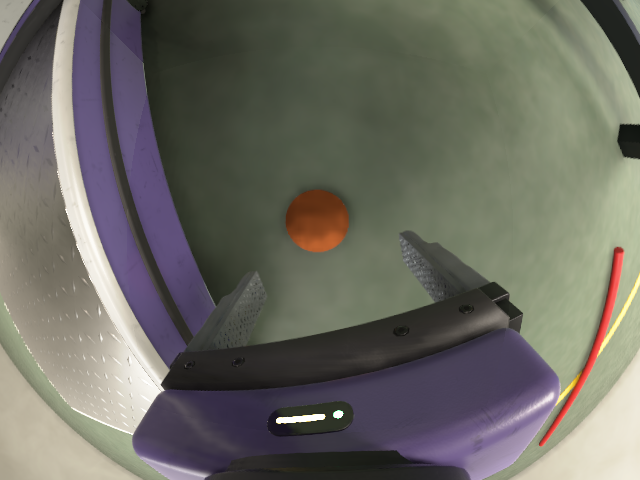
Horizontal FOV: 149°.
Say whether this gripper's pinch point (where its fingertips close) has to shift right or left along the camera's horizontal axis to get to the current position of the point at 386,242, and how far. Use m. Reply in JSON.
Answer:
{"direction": "right", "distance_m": 0.081}

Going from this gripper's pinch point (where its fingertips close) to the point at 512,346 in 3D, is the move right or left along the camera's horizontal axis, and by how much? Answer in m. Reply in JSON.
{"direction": "right", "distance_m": 0.037}

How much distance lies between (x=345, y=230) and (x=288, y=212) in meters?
0.075

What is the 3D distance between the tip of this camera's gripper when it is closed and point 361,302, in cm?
18.5

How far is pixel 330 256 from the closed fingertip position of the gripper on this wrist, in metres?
0.144

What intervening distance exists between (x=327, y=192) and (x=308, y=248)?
2.99 inches

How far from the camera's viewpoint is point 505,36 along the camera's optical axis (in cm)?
21.5

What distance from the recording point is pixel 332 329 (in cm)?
36.3

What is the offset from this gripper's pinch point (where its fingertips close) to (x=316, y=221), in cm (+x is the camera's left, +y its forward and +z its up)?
(1.2, 12.2, 4.3)

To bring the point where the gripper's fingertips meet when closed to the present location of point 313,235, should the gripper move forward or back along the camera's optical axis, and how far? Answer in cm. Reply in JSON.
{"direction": "forward", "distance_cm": 12.8}

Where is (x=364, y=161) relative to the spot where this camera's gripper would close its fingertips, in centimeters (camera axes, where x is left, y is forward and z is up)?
(-4.7, 10.7, 11.7)

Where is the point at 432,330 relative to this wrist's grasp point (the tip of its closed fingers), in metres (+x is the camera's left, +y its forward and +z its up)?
(-0.023, -0.126, -0.004)

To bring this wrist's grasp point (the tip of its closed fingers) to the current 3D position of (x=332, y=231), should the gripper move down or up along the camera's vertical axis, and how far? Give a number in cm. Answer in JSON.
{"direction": "up", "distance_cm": 3.1}

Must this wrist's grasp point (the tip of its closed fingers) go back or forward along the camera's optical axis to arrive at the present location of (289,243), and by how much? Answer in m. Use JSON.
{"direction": "forward", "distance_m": 0.140}

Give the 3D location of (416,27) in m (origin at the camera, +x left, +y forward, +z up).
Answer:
(-0.133, 0.230, 0.292)

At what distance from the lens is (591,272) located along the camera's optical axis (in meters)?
0.326

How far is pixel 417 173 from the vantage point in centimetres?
29.2

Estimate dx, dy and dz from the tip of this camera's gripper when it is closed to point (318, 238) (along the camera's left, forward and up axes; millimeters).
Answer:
(10, 129, 22)

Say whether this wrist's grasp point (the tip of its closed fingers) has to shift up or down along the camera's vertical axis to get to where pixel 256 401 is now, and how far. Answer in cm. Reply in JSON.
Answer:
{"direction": "down", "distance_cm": 2.0}

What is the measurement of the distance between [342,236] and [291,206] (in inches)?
2.93
